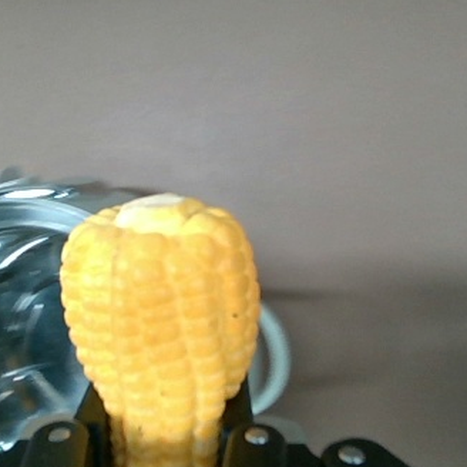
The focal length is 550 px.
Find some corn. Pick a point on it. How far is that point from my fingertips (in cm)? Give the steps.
Where the fingertips would meet: at (175, 395), depth ≈ 16.4 cm
Corn: at (158, 269), depth ≈ 12.2 cm
Ahead = object depth - fingertip depth = 12.2 - 16.4 = -4.2 cm
Right of the fingertips ≈ -0.1 cm
Down from the fingertips ≈ -4.3 cm
Total distance = √(ahead² + right² + down²) = √((-4.2)² + (-0.1)² + (-4.3)²) = 6.0 cm
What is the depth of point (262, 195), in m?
0.416
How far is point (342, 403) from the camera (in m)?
0.402
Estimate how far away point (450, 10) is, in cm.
38.7
